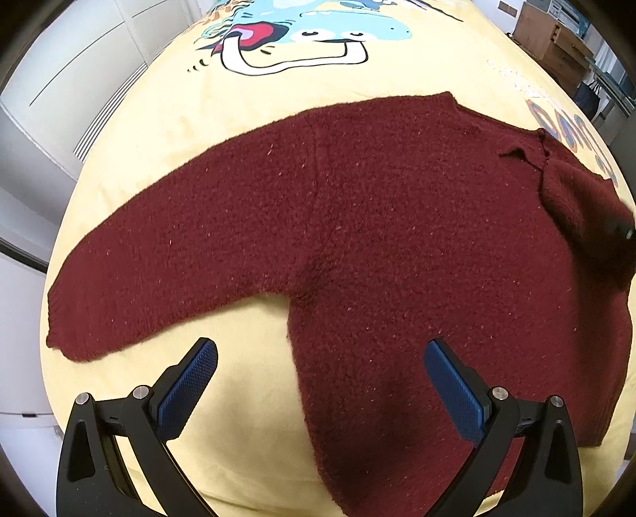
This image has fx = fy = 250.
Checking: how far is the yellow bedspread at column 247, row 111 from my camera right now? 245 millimetres
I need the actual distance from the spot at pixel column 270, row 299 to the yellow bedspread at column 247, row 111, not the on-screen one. 230 millimetres
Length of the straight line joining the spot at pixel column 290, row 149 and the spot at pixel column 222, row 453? 276 millimetres
